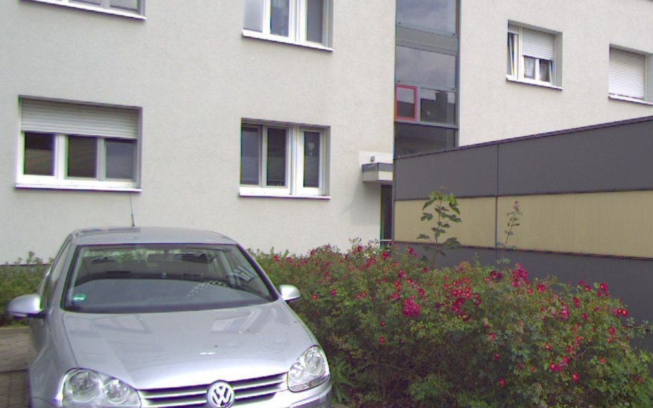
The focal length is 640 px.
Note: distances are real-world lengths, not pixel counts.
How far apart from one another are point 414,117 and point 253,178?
5445 mm

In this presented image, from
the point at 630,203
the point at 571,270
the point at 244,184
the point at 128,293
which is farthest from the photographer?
the point at 244,184

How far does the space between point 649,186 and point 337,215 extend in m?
8.15

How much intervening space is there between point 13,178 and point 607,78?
44.8 feet

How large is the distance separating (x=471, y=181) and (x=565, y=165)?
4.68 ft

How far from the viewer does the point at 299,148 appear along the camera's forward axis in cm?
1269

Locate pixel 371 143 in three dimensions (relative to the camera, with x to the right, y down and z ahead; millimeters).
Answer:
(939, -1169, 12891)

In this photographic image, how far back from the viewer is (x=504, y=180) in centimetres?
645

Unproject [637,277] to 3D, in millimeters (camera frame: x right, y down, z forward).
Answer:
(2514, 578, 4863)

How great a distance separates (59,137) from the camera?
1100 cm

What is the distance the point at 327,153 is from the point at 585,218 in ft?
24.8

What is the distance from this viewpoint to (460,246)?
281 inches

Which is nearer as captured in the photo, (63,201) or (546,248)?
(546,248)

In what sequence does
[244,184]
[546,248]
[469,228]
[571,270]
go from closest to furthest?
[571,270], [546,248], [469,228], [244,184]

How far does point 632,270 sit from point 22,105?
9.42 meters

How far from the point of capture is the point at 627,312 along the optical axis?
4.95 m

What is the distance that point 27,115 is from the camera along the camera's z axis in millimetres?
10802

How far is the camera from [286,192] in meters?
12.2

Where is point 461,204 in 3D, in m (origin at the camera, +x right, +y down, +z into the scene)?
(1.56, 0.00, 7.19)

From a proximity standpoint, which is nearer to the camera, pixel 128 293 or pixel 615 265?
pixel 615 265

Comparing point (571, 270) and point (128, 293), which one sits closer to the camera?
point (571, 270)

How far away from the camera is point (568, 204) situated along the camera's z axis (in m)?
5.63

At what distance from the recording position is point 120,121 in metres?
11.3
